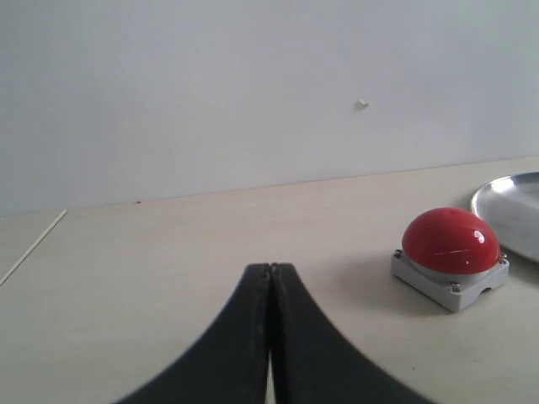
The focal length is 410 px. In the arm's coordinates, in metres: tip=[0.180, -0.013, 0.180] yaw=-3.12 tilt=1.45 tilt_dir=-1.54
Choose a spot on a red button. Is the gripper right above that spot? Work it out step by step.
Red button: pixel (448, 240)
Where the gripper would land: below the image
Error right in the image ≈ 0.153 m
Error up in the image ≈ 0.240 m
Image right, in the arm's axes = (cos(yaw), sin(yaw)) = (cos(-3.12), sin(-3.12)) = (-1.000, -0.022)
Image up, in the arm's axes = (-sin(yaw), cos(yaw)) = (0.022, -1.000)
Move = error right * image right + error up * image up = 0.153 * (-1.000, -0.022) + 0.240 * (0.022, -1.000) = (-0.148, -0.243) m
New position = tip + move = (0.180, -0.013) + (-0.148, -0.243) = (0.032, -0.256) m
Length of the move = sqrt((-0.148)^2 + (-0.243)^2) = 0.285 m
Lined up (within 0.02 m)? 0.285 >= 0.02, so no
